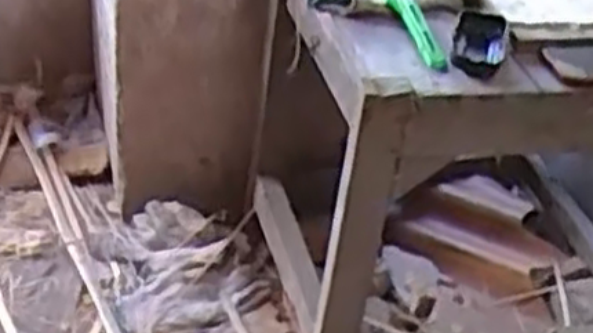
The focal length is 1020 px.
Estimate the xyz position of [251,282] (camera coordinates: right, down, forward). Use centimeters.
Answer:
(-5.8, 14.8, 131.8)

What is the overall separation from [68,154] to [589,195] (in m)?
0.808

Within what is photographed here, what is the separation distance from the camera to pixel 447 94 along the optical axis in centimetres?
96.7

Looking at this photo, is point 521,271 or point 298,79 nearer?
point 298,79

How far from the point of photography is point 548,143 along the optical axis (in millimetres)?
1054

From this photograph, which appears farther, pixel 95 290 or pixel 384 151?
pixel 95 290

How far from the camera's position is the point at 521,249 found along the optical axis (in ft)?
4.738

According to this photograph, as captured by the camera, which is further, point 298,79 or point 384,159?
point 298,79

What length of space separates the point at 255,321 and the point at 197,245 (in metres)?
0.162

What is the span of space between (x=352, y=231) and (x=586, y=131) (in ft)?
0.865

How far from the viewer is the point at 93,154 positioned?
1.567 metres

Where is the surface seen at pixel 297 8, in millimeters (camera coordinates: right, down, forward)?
(1, -179, 1157)

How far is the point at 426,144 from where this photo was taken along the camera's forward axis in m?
1.012

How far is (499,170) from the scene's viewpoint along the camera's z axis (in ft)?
5.230

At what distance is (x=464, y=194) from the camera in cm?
152.2

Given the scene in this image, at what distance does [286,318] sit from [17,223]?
0.417 meters

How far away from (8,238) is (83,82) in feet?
1.463

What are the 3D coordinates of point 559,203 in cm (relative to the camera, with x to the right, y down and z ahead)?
(40.6, 5.7, 159.1)

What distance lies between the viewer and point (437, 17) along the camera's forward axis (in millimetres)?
1101

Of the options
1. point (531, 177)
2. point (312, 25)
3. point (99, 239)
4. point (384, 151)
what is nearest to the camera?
point (384, 151)

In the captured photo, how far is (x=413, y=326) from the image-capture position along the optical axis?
49.68 inches

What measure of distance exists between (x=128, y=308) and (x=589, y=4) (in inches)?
25.57

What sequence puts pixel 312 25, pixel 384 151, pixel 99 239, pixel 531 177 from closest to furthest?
pixel 384 151
pixel 312 25
pixel 99 239
pixel 531 177
